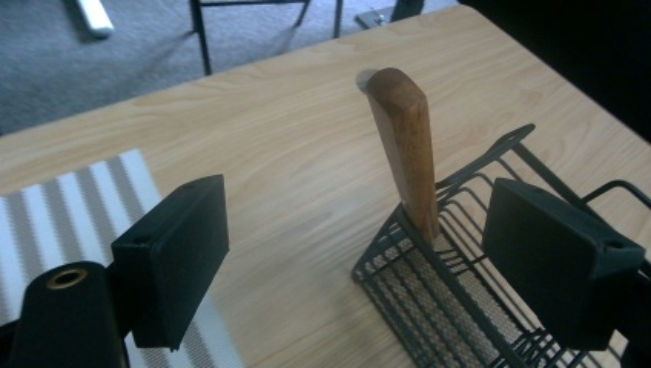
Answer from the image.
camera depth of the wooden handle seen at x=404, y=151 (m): 0.088
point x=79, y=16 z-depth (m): 1.224
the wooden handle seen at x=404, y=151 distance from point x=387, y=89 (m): 0.017
